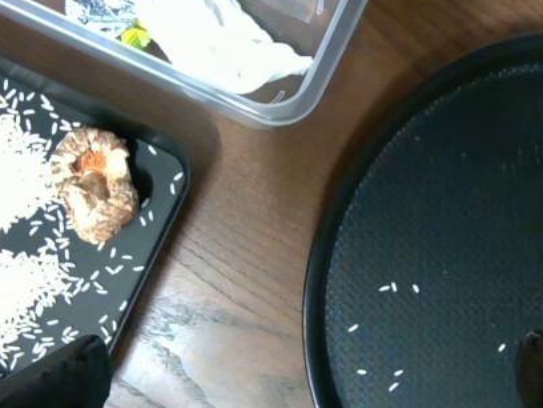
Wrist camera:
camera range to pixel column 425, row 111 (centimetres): 27.2
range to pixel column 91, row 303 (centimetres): 26.8
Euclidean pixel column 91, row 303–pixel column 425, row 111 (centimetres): 23.8
